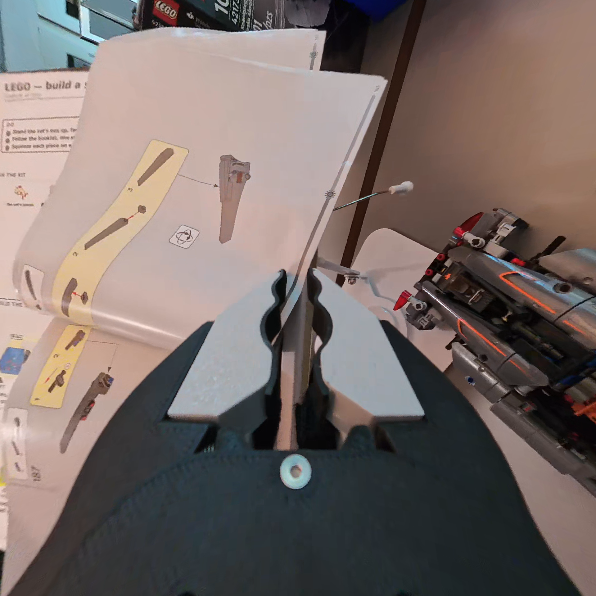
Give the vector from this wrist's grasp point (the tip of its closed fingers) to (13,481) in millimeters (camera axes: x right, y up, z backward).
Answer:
(-211, -152, -34)

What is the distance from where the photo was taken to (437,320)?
222mm

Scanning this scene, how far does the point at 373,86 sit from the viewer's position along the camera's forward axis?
170 millimetres

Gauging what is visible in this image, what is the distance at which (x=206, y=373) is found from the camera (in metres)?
0.074

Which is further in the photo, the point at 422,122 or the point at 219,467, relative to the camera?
the point at 422,122

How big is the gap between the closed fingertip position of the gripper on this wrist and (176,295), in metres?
0.080

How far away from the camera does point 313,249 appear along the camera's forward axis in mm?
151

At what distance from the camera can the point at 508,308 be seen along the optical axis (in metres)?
0.173

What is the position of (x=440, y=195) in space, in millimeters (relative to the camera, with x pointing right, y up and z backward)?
(151, 109, -264)

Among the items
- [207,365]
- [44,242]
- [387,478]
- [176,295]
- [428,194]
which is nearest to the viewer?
[387,478]

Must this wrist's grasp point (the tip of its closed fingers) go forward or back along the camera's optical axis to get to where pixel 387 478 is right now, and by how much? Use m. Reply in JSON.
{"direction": "back", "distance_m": 0.104}

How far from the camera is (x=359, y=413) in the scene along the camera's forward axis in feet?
0.210

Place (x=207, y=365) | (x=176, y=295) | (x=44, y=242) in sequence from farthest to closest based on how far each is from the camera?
(x=44, y=242), (x=176, y=295), (x=207, y=365)

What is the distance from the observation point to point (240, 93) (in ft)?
0.620

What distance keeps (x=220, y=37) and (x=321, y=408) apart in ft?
0.930

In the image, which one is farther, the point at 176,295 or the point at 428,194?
the point at 428,194

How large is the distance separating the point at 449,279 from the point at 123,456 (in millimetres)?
229

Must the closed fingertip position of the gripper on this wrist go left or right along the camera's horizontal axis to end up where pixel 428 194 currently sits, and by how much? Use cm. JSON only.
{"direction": "right", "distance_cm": 14.3}

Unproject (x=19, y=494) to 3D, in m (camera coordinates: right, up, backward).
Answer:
(-0.208, -0.147, -0.187)

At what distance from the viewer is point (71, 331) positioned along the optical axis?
0.640 ft

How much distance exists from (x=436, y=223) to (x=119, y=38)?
33.9 centimetres

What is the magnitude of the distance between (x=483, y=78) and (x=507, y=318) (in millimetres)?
230

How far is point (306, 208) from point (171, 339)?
120 mm

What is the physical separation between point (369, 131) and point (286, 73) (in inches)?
7.81

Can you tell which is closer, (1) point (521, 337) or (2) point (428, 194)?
(1) point (521, 337)

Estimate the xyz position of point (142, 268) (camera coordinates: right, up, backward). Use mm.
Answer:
(-104, 20, -167)

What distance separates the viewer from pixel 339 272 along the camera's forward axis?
0.985ft
